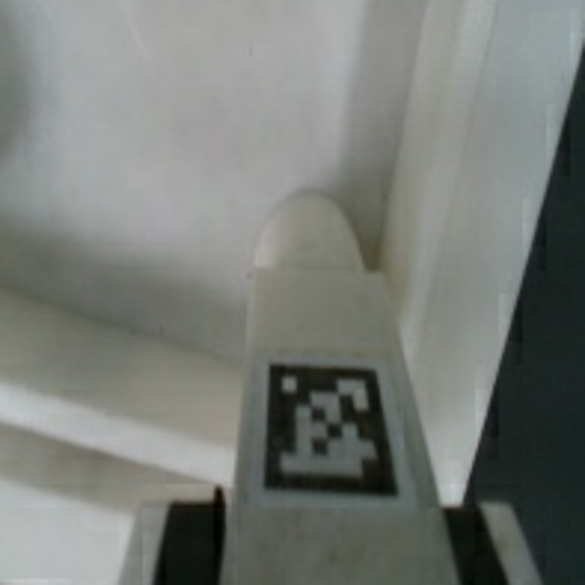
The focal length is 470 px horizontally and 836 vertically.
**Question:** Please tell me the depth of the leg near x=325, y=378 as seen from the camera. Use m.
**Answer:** Maybe 0.08 m.

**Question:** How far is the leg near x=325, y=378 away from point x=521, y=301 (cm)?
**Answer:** Roughly 9 cm in a straight line.

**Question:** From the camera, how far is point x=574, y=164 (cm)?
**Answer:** Roughly 14 cm from the viewpoint.

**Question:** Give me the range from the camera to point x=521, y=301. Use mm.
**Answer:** Approximately 146 mm.

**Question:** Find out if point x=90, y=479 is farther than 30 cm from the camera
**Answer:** No

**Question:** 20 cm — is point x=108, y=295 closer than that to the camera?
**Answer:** Yes

